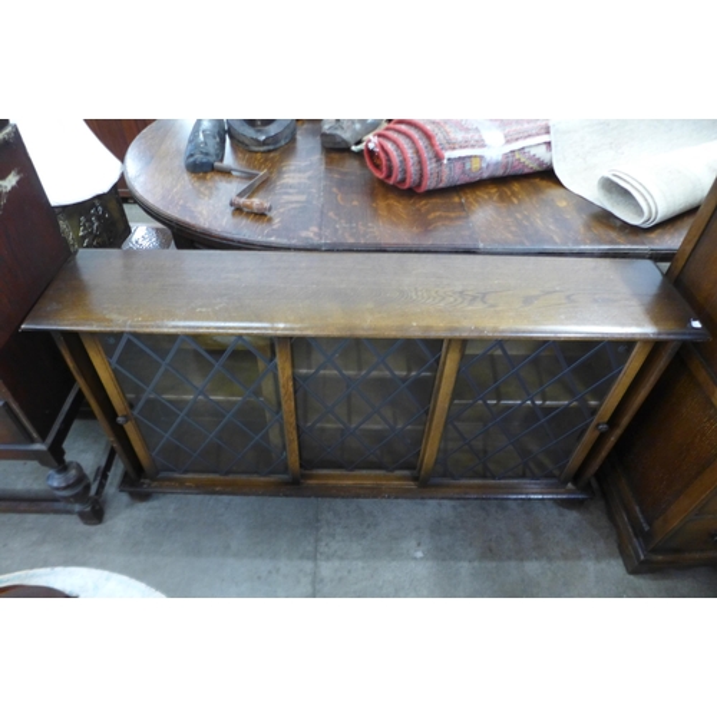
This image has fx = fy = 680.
- Distance between the dark wood cabinet at column 357, row 370 and the oval oak table at column 370, row 205 please
A rough figure will do.
- About 0.4 metres
- What's the depth to the dark wood cabinet at column 357, row 370? A rough figure will do.
- About 1.5 metres
- How far back from the lens is the oval oak table at column 370, row 205? A rough figure will do.
- About 1.7 metres
- How far away from the viewer does the glass panel at column 525, row 406 sit? A rough figure will do.
- About 1.5 metres
- Find the depth of pixel column 509, row 234. A rough figure will do.
- About 1.6 metres
